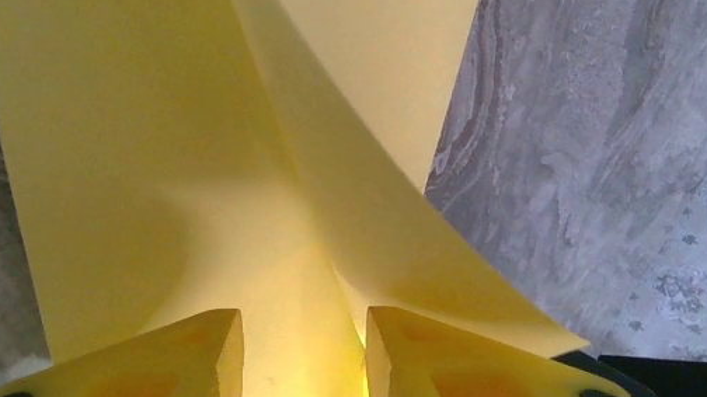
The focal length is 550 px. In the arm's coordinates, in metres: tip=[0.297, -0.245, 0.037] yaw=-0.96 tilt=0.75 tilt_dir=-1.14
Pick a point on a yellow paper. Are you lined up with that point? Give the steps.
Yellow paper: at (195, 169)
Going straight down, the gripper lands at: (240, 281)
Offset right in the image ~ -0.006 m
Offset up in the image ~ 0.028 m
Image right, in the arm's axes = (cos(yaw), sin(yaw)) = (cos(-0.96), sin(-0.96)) = (0.574, -0.819)
Image up, in the arm's axes = (-sin(yaw), cos(yaw)) = (0.819, 0.574)
Move = offset right * image right + offset up * image up = -0.006 * (0.574, -0.819) + 0.028 * (0.819, 0.574) = (0.019, 0.021) m
Goal = tip + move = (0.297, -0.245) + (0.019, 0.021) = (0.316, -0.224) m
Length of the move = sqrt(0.019**2 + 0.021**2) = 0.028 m
Lined up (within 0.02 m)? 0.028 >= 0.02, so no
